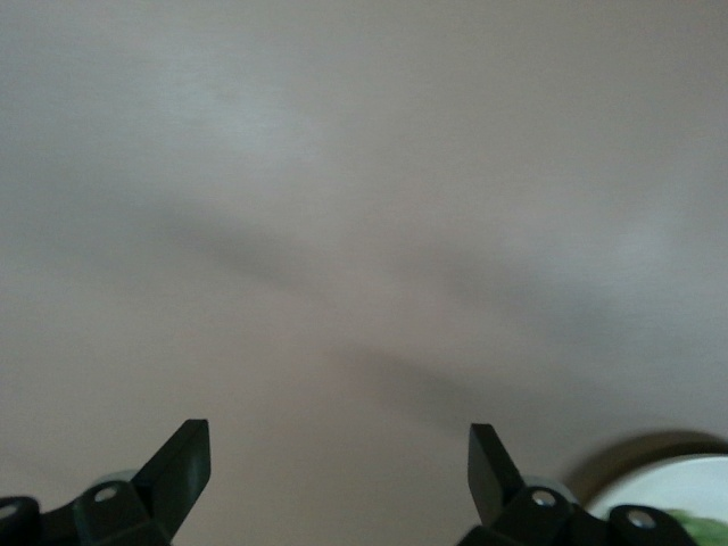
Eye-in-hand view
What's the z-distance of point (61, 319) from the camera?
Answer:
~13 inches
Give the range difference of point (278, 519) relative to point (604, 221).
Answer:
~2 inches
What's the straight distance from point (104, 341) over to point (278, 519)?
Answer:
~8 inches
